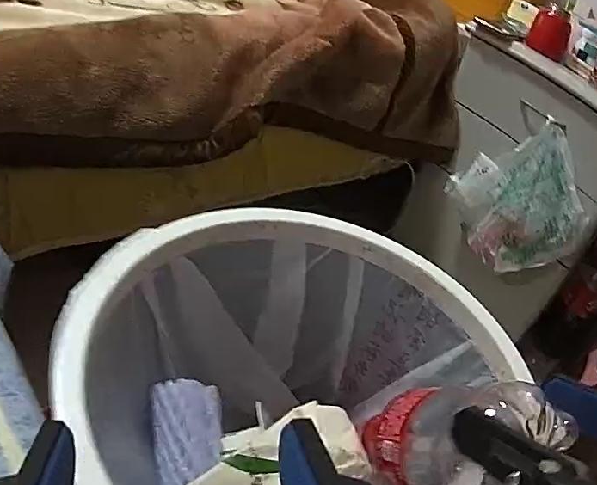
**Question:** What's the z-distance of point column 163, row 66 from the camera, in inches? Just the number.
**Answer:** 24.6

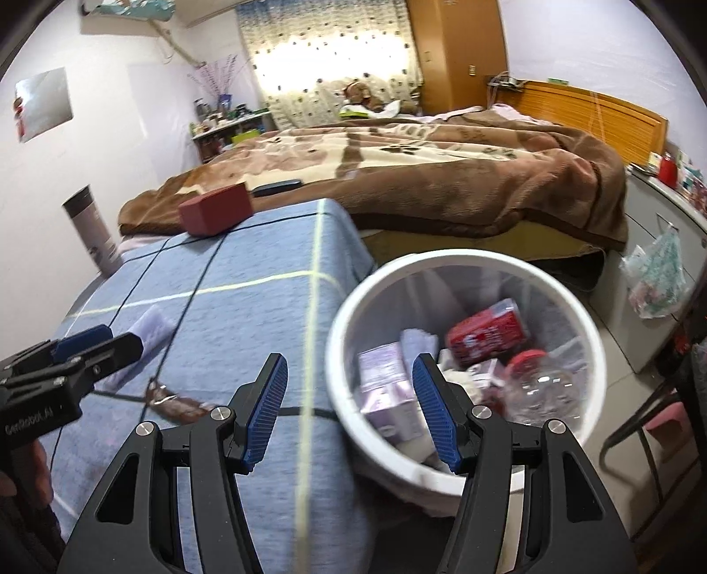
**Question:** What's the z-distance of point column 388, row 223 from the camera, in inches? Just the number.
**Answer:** 23.6

